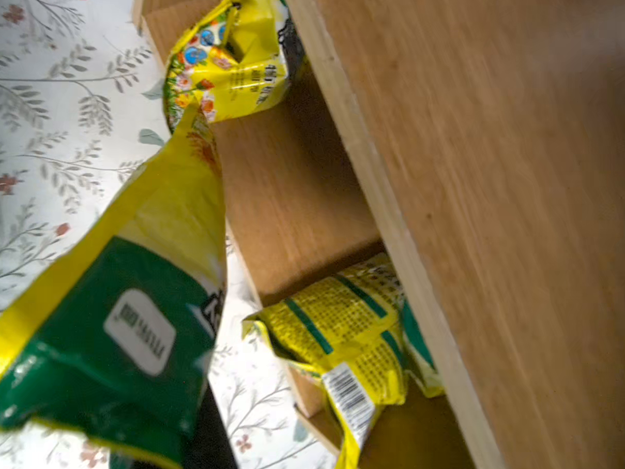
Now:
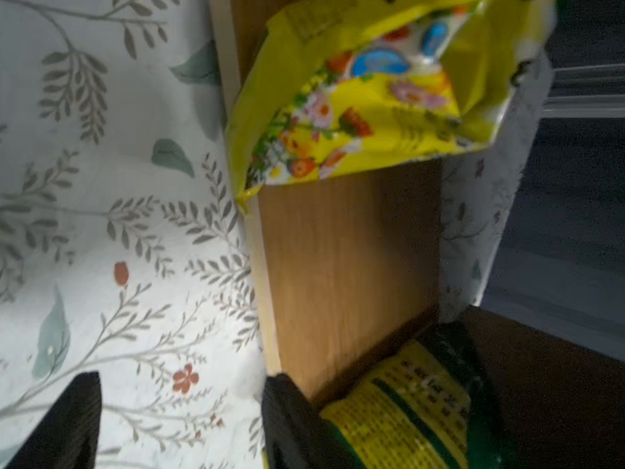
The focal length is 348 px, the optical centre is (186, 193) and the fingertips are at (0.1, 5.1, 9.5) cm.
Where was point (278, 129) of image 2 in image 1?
[173, 99]
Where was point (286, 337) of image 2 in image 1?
[242, 238]
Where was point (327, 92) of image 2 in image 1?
[187, 74]
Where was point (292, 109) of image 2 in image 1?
[174, 87]
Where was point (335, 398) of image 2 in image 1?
[300, 289]
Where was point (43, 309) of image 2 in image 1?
[89, 219]
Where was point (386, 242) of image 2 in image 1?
[324, 174]
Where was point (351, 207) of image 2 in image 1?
[277, 150]
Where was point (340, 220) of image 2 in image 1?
[271, 159]
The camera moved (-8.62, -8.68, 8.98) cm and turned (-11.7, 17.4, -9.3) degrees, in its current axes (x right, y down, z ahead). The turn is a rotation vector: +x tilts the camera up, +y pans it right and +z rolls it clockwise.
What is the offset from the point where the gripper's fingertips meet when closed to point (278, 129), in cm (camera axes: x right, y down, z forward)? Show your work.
Match in image 1: (173, 99)
Lens distortion: small
Without the rotation = (173, 99) rotated by (11.7, -17.4, 9.3) degrees = (81, -1)
Shift in x = 81 - 278 = -197 px
Pixels from centre = 81 - 186 = -105 px
Depth = (focal length × move right - pixels from centre × move ahead) / shift = (348 × (-8.62) - (-105) × 8.98) / (-197) = (-2999.76 - (-942.9)) / (-197) = -2056.86 / (-197) = 10.4 cm
Right of the camera = (x - centre x) × depth / focal length = (278 - 186) × 10.4 / 348 = 2.7 cm
Down from the camera = (y - centre y) × depth / focal length = (129 - 193) × 10.4 / 348 = -1.9 cm
From the fingertips = (right, down, depth) - fingertips = (2.7, -1.9, 10.4) - (0.1, 5.1, 9.5) = (2.6, -7.0, 0.9) cm
If I closed now, would that point be between the fingertips? no
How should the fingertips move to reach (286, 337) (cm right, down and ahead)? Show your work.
Match in image 1: (242, 238)
Lens distortion: small
Without the rotation = (242, 238) rotated by (11.7, -17.4, 9.3) degrees = (133, 166)
Shift in y = 166 - 337 = -171 px
Pixels from centre = 166 - 193 = -27 px
Depth = (focal length × move down - pixels from centre × move ahead) / shift = (348 × (-8.68) - (-27) × 8.98) / (-171) = (-3020.64 - (-242.46)) / (-171) = -2778.18 / (-171) = 16.2 cm
Right of the camera ≈ 4.7 cm
Down from the camera ≈ 6.3 cm
From the fingertips = (right, down, depth) - fingertips = (4.7, 6.3, 16.2) - (0.1, 5.1, 9.5) = (4.6, 1.2, 6.7) cm
If I closed now, would that point be between the fingertips? no
